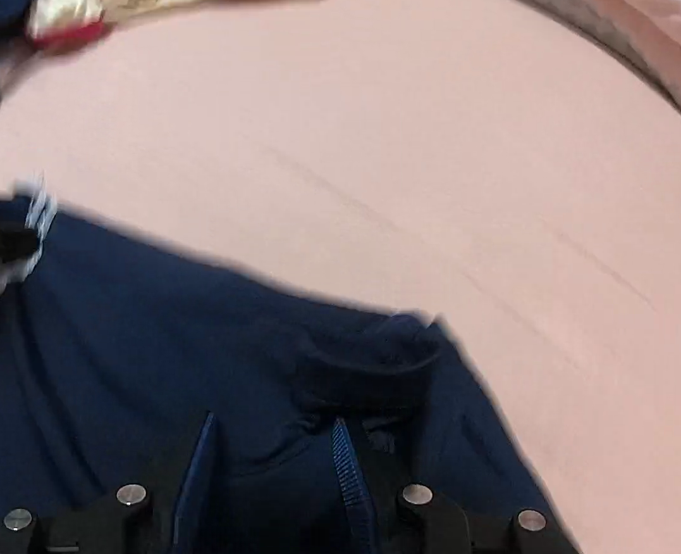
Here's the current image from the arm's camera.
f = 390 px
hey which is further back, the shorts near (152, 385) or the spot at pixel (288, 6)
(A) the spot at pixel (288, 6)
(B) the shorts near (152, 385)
A
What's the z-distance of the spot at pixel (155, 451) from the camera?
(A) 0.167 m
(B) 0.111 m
B
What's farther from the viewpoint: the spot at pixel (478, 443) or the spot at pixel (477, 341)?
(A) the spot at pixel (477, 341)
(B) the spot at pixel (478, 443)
A
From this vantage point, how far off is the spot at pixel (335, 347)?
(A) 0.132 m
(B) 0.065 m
A
